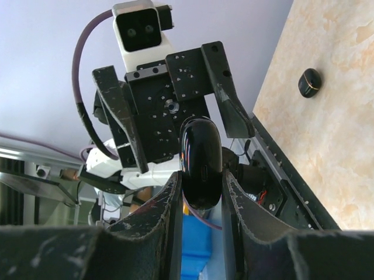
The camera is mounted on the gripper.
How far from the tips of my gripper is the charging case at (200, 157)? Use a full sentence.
The charging case at (200, 157) sits 0.023 m from the gripper's fingertips.
